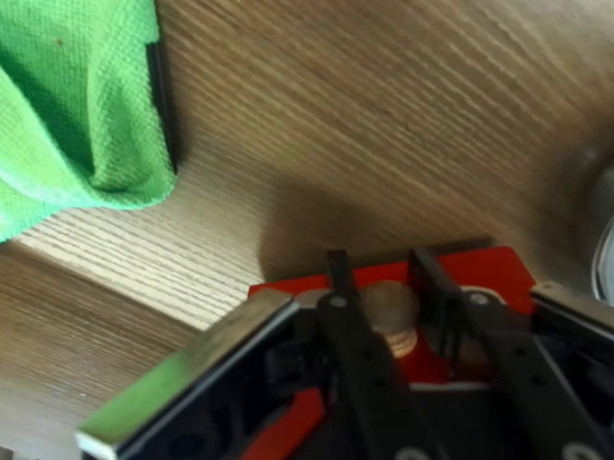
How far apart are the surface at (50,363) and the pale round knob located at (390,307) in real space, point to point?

about 20.8 cm

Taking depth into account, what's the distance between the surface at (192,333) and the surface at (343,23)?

about 16.8 cm

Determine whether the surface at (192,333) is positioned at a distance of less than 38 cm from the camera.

yes

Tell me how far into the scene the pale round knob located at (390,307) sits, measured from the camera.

about 16.0 cm

